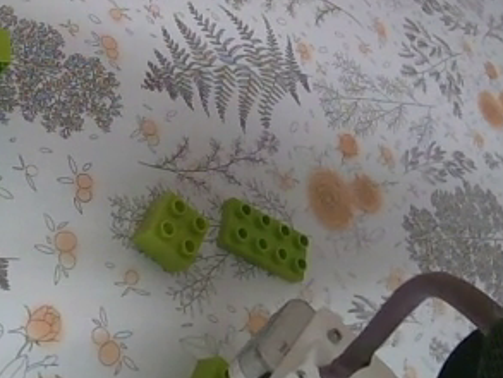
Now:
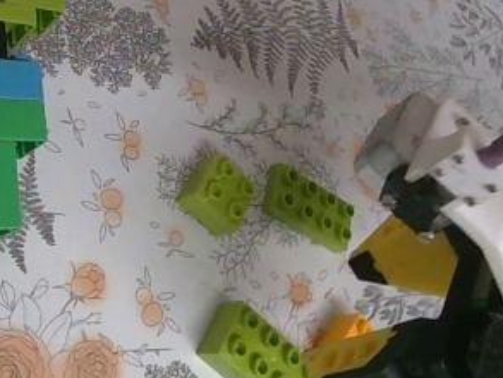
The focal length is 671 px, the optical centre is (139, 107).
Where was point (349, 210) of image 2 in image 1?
[303, 240]
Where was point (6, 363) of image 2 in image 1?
out of view
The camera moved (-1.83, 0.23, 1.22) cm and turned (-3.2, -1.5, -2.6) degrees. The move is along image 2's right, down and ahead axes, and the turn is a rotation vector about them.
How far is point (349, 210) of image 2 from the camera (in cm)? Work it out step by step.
Same point in image 1: (303, 240)
Lens distortion: small
Without the rotation = (303, 240) rotated by (3.2, 1.5, 2.6) degrees = (315, 210)
Shift in x = 315 − 349 = -34 px
Pixels from centre = 315 − 139 = 176 px
Depth = (focal length × move right − pixels from centre × move ahead) / shift = (671 × (-1.83) − 176 × 1.22) / (-34) = (-1227.93 − 214.72) / (-34) = -1442.65 / (-34) = 42.4 cm
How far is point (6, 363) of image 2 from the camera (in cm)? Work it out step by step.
Same point in image 1: out of view, so can't triangulate
Depth ≈ 29.1 cm
